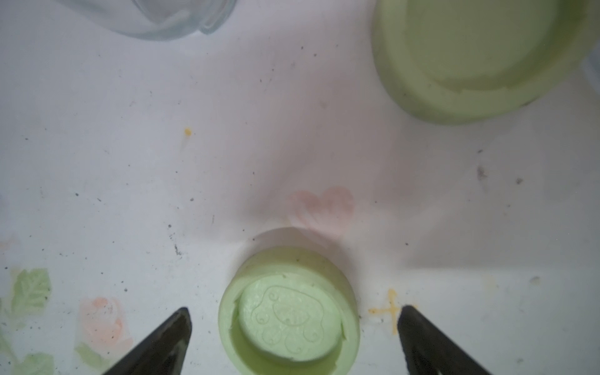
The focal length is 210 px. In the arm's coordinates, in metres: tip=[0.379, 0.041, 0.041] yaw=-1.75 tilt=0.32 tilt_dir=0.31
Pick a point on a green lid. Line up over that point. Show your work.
Green lid: at (288, 315)
Where the gripper would land: (301, 287)
Error right in the image ≈ -0.008 m
Error up in the image ≈ -0.020 m
Image right, in the arm's axes = (cos(yaw), sin(yaw)) = (cos(-1.75), sin(-1.75)) = (-0.178, -0.984)
Image up, in the arm's axes = (-sin(yaw), cos(yaw)) = (0.984, -0.178)
Move = error right * image right + error up * image up = -0.008 * (-0.178, -0.984) + (-0.020) * (0.984, -0.178) = (-0.018, 0.011) m
Target = tip + move = (0.379, 0.041) + (-0.018, 0.011) = (0.361, 0.052) m
Length of the move = sqrt((-0.018)^2 + 0.011^2) = 0.021 m
Lined up before the move (within 0.02 m)? 0.021 >= 0.02, so no
